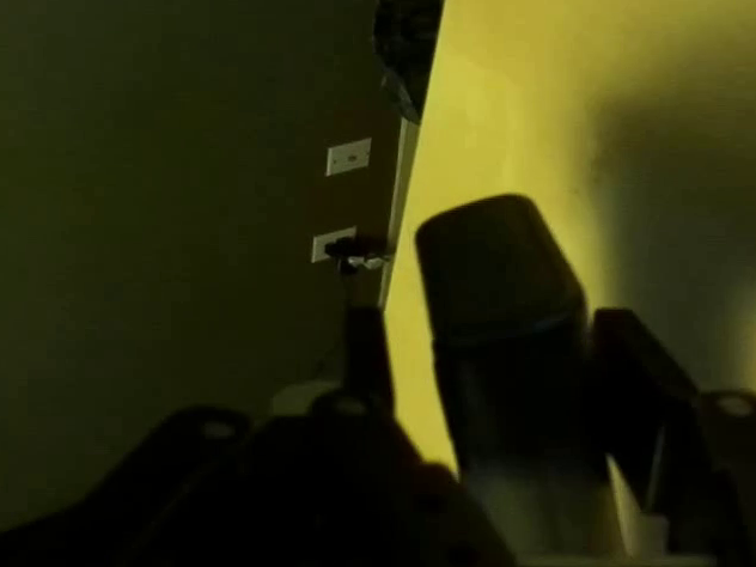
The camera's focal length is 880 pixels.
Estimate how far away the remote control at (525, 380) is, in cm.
15.7
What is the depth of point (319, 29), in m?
1.73
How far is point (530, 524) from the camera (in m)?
0.17
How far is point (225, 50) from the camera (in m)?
1.65
